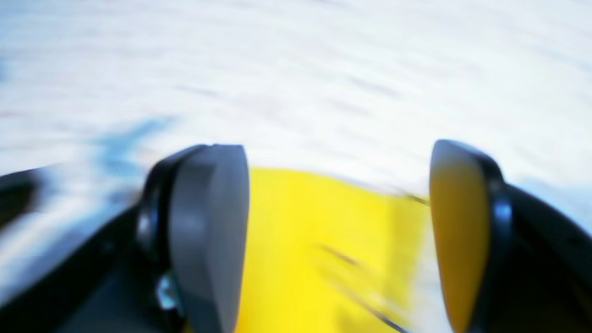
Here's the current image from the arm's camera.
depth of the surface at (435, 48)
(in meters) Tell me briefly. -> Estimated at 0.310 metres.
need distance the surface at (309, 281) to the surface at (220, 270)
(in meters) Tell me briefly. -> I'd say 0.190 metres.
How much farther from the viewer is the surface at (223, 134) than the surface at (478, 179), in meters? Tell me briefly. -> Close to 0.257 metres.
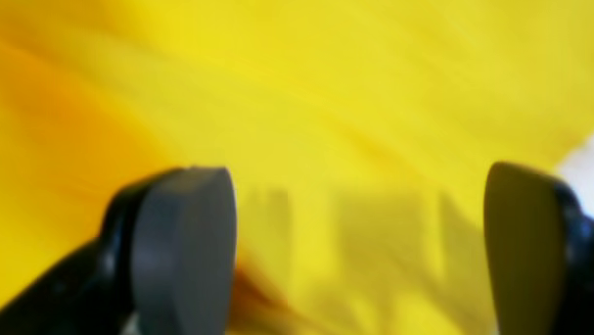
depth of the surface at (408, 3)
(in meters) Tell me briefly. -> Estimated at 0.214 metres.
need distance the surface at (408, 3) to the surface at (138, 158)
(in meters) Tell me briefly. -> I'd say 0.118 metres.
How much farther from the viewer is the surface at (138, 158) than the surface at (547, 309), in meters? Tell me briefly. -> Close to 0.117 metres.
